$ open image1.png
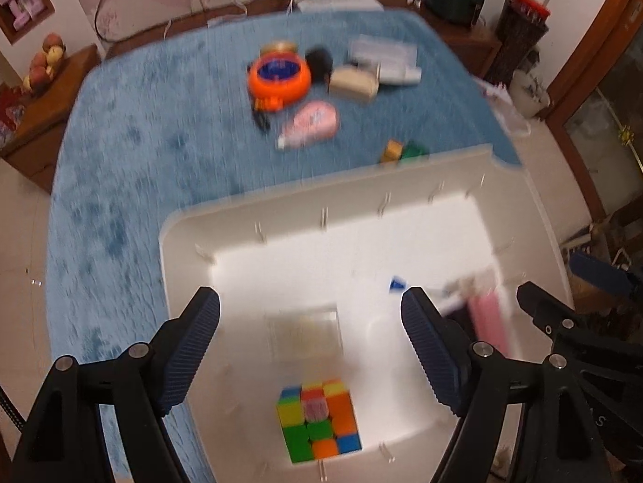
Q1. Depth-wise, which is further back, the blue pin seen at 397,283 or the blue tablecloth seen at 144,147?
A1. The blue tablecloth

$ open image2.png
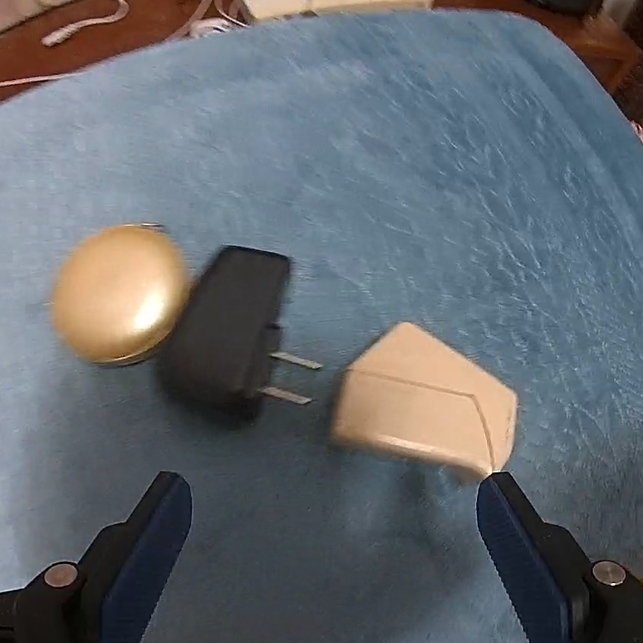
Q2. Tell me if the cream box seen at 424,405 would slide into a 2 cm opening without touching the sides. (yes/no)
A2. No

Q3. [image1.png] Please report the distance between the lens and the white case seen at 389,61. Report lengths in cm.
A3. 32.0 cm

